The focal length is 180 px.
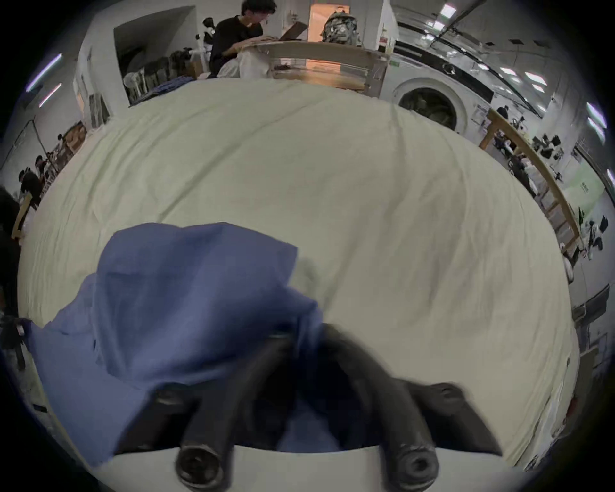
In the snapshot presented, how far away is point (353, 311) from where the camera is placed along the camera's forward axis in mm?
110

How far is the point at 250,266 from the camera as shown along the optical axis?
9.6cm

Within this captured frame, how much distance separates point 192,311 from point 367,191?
167 millimetres

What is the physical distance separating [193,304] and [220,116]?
0.311 metres

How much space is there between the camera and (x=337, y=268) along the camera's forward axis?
123mm

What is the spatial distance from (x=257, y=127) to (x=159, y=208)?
165mm

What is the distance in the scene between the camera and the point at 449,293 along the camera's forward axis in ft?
0.383

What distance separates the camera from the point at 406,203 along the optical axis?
0.158m

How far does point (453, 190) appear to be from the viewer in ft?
0.593

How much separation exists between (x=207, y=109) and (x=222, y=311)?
38.9cm

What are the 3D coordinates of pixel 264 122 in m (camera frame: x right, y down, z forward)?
(-0.063, -0.182, 0.223)

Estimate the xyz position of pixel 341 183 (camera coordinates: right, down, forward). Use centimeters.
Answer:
(3.3, -5.9, 16.3)

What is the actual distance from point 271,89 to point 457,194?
461 mm

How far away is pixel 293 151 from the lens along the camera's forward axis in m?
0.186

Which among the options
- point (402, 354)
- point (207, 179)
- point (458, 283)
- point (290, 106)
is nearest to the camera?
point (402, 354)

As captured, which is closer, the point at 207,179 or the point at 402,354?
the point at 402,354

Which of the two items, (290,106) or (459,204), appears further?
(290,106)

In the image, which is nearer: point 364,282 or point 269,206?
point 364,282

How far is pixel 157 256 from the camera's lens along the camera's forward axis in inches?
3.63

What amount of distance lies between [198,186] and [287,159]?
96 mm

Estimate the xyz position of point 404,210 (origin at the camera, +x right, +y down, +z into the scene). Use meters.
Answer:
(0.091, -0.034, 0.154)

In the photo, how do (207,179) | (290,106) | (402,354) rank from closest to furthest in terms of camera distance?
(402,354) → (207,179) → (290,106)

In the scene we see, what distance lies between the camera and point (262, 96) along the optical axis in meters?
0.301
